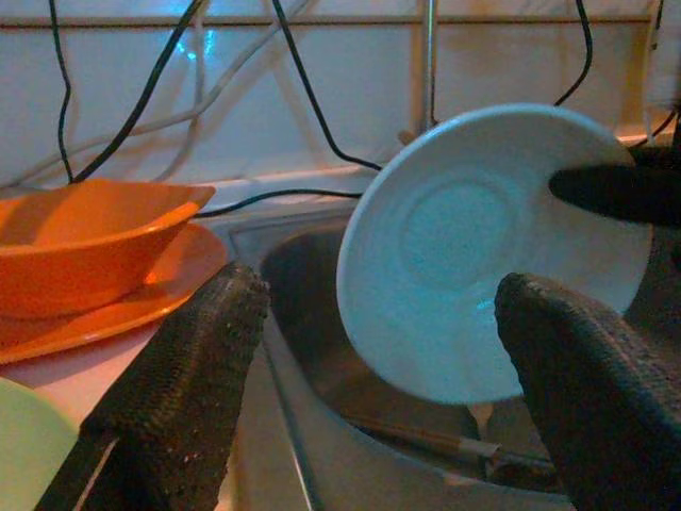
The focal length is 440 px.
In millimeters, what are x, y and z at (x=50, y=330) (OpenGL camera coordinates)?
(-176, -42, -255)

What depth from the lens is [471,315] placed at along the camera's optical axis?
23.4cm

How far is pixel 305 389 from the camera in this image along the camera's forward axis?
0.203 meters

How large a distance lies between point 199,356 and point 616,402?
0.063 m

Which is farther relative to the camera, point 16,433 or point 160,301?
point 160,301

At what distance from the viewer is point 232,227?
1.480 ft

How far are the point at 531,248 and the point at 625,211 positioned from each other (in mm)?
53

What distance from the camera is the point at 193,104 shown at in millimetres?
469

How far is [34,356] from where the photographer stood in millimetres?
236

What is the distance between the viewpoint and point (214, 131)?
487mm

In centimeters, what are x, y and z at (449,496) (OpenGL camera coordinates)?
(3.5, -7.9, -14.4)

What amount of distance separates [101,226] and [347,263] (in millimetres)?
271

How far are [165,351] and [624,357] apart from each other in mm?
71

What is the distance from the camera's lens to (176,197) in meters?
0.355

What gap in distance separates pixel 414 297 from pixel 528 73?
0.498m

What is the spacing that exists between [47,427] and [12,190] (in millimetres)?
362

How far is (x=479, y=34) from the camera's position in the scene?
21.36 inches

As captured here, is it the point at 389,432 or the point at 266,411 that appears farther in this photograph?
the point at 389,432

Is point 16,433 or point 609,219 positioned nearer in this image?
point 16,433

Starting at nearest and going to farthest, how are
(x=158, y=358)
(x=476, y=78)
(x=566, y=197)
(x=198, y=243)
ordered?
(x=158, y=358) → (x=566, y=197) → (x=198, y=243) → (x=476, y=78)

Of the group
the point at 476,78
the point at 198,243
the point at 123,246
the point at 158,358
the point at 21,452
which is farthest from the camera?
the point at 476,78

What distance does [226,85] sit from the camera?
47.4 cm

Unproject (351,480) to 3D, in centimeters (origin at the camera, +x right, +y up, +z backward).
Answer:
(0.2, -7.7, -15.1)
